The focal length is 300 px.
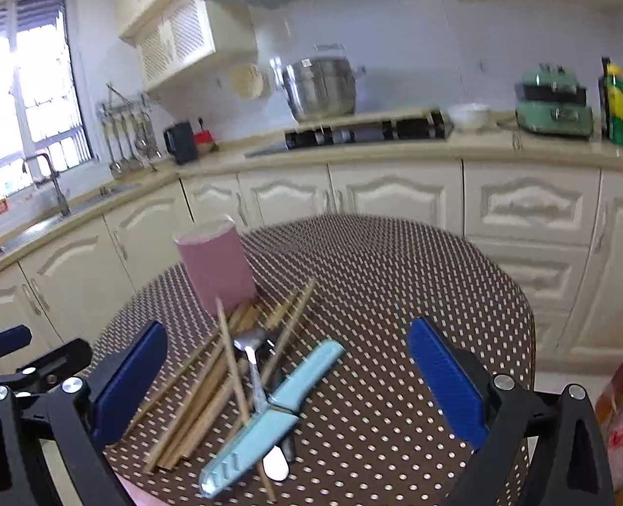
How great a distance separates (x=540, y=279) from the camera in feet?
2.360

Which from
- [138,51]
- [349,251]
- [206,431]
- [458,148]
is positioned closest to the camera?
[206,431]

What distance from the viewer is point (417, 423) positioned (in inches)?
8.28

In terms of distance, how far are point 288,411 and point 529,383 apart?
22.2 cm

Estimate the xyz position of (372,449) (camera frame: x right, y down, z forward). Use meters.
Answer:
(0.051, 0.156, 0.201)

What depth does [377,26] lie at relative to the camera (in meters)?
1.069

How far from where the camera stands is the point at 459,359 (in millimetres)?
87

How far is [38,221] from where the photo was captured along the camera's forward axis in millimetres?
1185

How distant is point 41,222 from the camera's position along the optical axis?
45.18 inches

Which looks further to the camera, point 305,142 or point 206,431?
point 305,142

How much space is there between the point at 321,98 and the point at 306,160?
0.997 feet

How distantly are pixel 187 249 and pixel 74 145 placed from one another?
1.873 metres

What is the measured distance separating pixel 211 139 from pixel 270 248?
5.423 ft

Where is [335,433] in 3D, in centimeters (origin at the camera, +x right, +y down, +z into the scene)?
(2.2, 14.9, 21.9)

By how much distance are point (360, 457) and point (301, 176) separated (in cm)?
92.6

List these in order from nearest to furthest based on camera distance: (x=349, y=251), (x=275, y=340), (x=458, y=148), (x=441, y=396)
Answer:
(x=441, y=396) < (x=275, y=340) < (x=349, y=251) < (x=458, y=148)

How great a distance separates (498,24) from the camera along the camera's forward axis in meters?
0.779

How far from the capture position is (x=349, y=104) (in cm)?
109.6

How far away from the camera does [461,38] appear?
0.907 metres

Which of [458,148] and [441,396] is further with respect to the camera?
[458,148]

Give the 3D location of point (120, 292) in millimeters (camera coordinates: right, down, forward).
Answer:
(-869, 193, 1188)

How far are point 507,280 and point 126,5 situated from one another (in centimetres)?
235.1

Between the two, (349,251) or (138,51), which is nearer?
(349,251)
